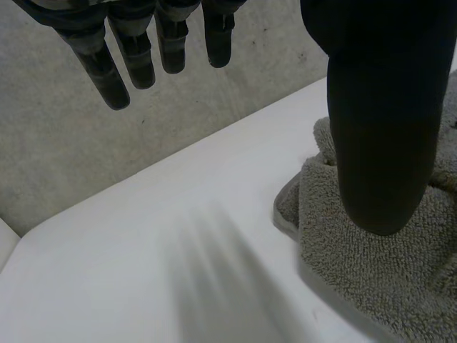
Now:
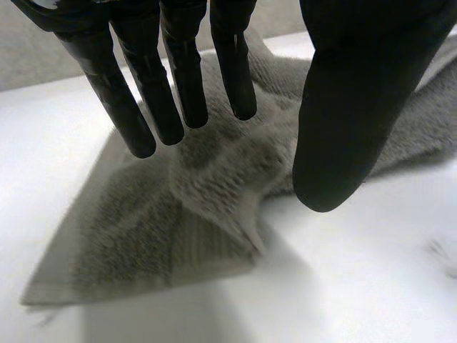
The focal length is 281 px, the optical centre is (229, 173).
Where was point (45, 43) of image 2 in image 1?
[148, 132]
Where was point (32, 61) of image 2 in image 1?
[140, 150]
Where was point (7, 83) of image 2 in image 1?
[124, 172]
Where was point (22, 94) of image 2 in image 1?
[139, 181]
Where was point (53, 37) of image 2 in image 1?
[153, 125]
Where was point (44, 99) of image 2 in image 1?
[158, 183]
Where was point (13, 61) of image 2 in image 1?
[127, 153]
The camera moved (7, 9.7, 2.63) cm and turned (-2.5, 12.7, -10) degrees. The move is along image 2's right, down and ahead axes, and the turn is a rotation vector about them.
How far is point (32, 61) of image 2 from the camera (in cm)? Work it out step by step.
Same point in image 1: (140, 150)
Lens distortion: small
Corrected for the turn = (140, 150) rotated by (2.5, -12.7, 10) degrees = (72, 112)
Shift in y = 112 - 61 = 51 px
Pixels from centre = 112 - 173 = -61 px
Depth = (focal length * move down - pixels from centre * move ahead) / shift = (281 * 9.7 - (-61) * 2.63) / 51 = (2725.7 - (-160.43)) / 51 = 2886.13 / 51 = 56.6 cm
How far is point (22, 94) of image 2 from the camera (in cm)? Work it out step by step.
Same point in image 1: (139, 181)
Lens distortion: small
Corrected for the turn = (139, 181) rotated by (2.5, -12.7, 10) degrees = (65, 146)
Shift in y = 146 - 94 = 52 px
Pixels from centre = 146 - 173 = -27 px
Depth = (focal length * move down - pixels from centre * move ahead) / shift = (281 * 9.7 - (-27) * 2.63) / 52 = (2725.7 - (-71.01)) / 52 = 2796.71 / 52 = 53.8 cm
